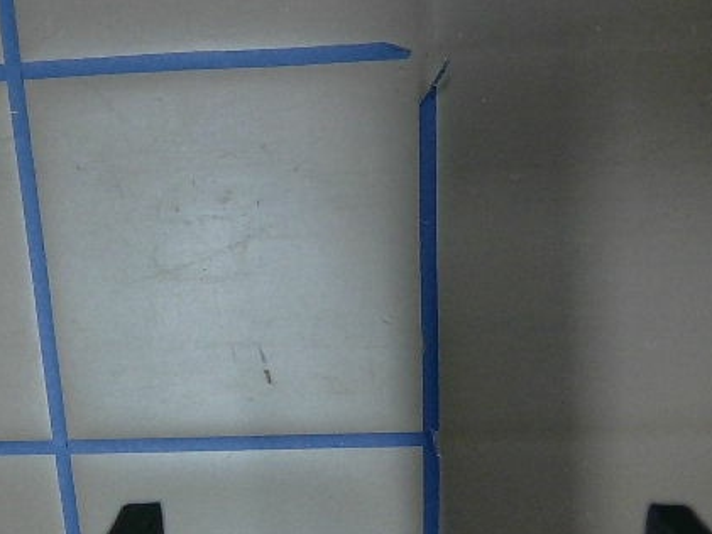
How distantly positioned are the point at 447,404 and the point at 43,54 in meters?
0.32

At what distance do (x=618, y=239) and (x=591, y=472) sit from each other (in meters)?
0.15

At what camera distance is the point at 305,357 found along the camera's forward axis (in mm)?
492

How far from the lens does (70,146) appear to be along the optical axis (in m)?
0.46

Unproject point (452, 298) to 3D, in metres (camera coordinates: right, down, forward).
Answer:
(0.059, 0.019, 0.482)

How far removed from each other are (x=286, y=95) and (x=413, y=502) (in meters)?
0.27

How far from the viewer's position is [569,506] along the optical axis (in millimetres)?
514

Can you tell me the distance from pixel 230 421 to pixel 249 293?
87 millimetres

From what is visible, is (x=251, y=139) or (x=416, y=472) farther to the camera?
(x=416, y=472)

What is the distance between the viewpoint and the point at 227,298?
48.3 cm

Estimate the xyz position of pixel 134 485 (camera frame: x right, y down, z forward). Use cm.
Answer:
(-14.6, 14.5, 51.2)

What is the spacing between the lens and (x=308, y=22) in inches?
17.57

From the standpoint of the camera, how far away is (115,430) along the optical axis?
504 mm

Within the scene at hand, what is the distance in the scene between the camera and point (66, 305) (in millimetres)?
485

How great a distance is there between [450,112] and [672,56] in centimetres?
12.6

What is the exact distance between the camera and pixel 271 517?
0.52 metres

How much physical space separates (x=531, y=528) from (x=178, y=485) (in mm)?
233

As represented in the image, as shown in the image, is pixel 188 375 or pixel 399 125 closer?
pixel 399 125

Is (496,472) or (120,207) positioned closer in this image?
(120,207)

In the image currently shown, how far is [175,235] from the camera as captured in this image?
0.47m

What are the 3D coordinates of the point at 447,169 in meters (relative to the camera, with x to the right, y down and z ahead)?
(0.054, -0.057, 0.465)
